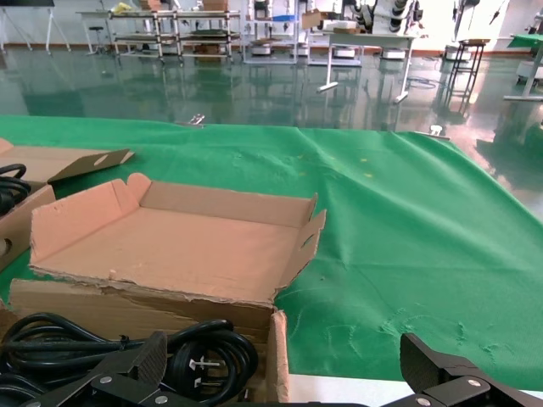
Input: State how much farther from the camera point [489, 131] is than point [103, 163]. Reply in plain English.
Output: Around 2154 mm, I think.
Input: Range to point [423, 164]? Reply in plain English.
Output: Close to 550 mm.
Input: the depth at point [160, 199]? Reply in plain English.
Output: Around 458 mm.
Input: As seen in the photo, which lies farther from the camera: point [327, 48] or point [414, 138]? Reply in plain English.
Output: It's point [327, 48].
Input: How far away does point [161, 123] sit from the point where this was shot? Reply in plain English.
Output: Maybe 738 mm.
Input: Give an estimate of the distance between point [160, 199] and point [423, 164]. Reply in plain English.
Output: Just about 420 mm.
